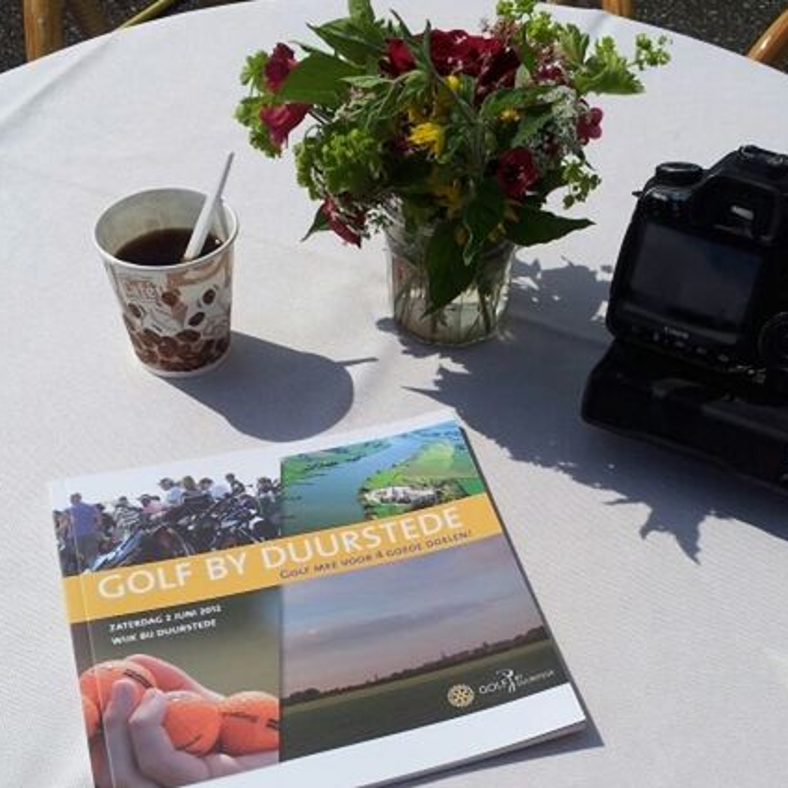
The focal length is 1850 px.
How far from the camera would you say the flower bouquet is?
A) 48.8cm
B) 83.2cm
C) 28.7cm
B)

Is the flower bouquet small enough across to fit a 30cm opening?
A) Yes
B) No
A)

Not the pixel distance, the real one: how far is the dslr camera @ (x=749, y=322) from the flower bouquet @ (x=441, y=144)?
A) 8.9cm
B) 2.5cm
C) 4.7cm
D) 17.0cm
D)

